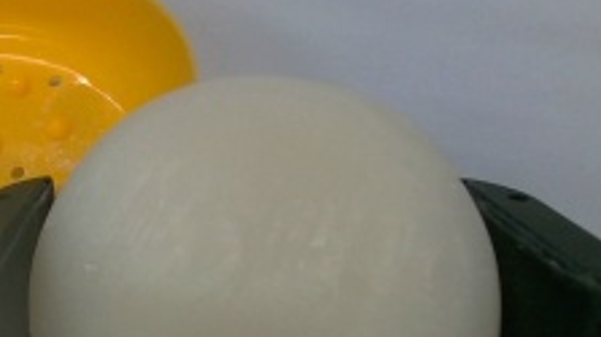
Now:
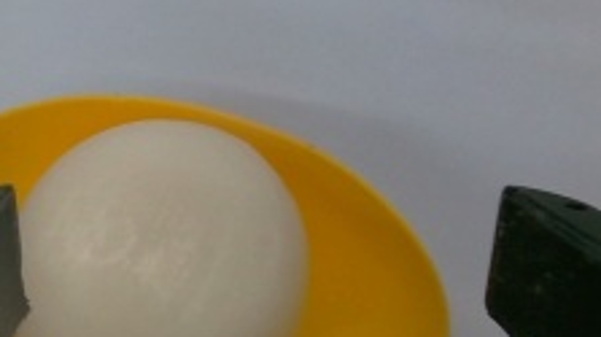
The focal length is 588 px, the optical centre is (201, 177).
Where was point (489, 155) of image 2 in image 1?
[305, 21]
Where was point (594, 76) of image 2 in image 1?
out of view
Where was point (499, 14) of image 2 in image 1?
out of view
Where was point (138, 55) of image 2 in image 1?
out of view
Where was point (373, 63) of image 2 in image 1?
out of view
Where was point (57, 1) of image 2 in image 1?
out of view
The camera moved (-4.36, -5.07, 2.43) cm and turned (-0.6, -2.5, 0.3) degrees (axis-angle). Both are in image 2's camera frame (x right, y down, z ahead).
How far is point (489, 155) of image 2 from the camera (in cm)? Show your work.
Match in image 1: (305, 21)
Lens distortion: small
Corrected for the turn = (305, 21) rotated by (0.6, 2.5, -0.3) degrees = (331, 12)
Shift in x = 331 - 489 = -158 px
Pixels from centre = 331 - 201 = 130 px
Depth = (focal length * move right - pixels from centre * move ahead) / shift = (588 * (-4.36) - 130 * 2.43) / (-158) = (-2563.68 - 315.9) / (-158) = -2879.58 / (-158) = 18.2 cm
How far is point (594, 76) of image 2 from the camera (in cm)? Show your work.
Match in image 1: out of view, so can't triangulate
Estimated depth ~ 18.7 cm
